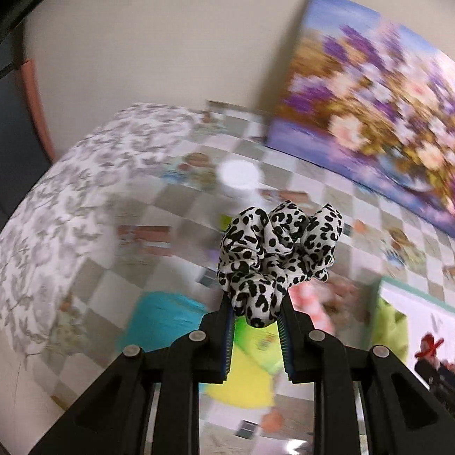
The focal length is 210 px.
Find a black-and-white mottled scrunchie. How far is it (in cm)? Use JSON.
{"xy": [272, 251], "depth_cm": 11.9}
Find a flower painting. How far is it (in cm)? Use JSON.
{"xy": [376, 106], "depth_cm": 31.4}
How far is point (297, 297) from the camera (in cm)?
20.8
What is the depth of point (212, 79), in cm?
43.3
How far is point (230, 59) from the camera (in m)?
0.38
